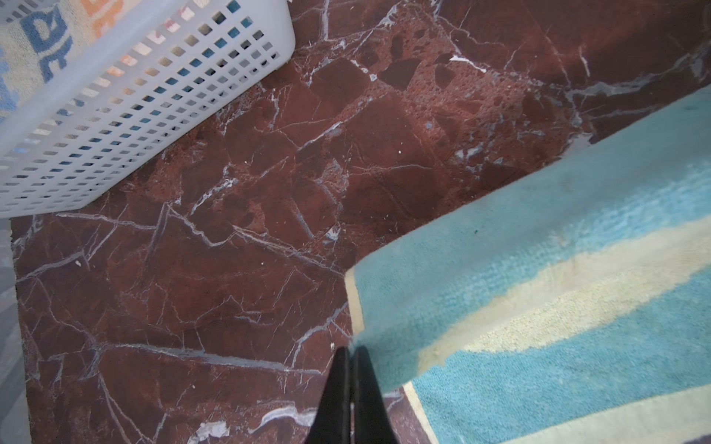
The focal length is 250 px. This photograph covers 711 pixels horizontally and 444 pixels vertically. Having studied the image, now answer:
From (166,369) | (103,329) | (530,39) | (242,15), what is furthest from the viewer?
(103,329)

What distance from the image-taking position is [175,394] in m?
0.219

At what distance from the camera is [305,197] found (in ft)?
0.672

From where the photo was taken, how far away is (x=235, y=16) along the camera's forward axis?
14.4 centimetres

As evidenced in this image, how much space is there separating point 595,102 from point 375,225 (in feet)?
0.529

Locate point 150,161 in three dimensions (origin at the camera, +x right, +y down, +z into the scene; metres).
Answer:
(-0.201, -0.055, 0.246)

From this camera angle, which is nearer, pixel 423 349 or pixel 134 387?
pixel 423 349

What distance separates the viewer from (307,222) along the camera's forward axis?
0.664 feet

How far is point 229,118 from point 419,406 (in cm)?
26.4

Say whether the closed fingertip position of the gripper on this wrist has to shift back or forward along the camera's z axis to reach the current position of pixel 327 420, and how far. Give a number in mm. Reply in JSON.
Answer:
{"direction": "back", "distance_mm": 32}

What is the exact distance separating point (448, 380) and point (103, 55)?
25.3 cm

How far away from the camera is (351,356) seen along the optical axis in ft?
0.290

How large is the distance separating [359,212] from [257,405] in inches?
6.51

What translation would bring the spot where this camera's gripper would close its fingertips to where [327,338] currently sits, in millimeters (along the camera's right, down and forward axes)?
(-20, 33, 96)

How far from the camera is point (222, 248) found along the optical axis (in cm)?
22.0

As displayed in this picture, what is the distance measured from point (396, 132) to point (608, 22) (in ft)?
0.491

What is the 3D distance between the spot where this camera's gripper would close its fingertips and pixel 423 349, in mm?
28

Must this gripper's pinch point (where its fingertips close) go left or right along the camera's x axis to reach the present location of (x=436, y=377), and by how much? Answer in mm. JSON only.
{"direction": "right", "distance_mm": 55}

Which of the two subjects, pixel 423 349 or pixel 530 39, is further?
pixel 530 39

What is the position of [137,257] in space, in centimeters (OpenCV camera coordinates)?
(-21.1, 3.3, 24.2)

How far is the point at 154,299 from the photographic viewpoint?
0.233 m

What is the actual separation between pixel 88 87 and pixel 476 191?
9.24 inches

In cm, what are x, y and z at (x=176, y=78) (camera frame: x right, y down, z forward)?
(-11.6, -8.7, 16.2)

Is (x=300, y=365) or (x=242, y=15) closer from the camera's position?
(x=242, y=15)

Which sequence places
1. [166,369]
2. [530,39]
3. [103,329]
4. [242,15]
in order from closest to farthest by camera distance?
[242,15] < [530,39] < [166,369] < [103,329]

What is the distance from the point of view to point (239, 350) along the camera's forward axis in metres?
0.208

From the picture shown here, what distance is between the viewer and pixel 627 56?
15.9 cm
